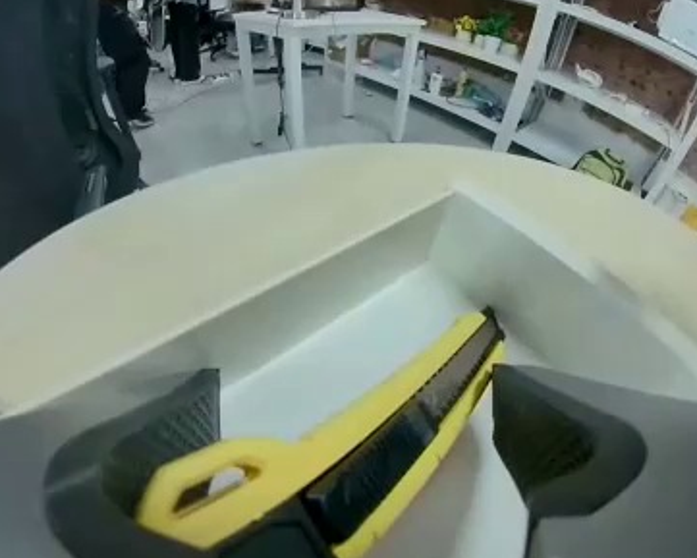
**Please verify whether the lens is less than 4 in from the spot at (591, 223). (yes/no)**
No.

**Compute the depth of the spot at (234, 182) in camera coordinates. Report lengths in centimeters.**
22.7

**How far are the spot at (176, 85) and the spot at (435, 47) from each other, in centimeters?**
257.1

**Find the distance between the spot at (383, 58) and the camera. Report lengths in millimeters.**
2382

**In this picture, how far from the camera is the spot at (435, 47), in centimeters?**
196.7

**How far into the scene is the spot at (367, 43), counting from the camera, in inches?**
97.2

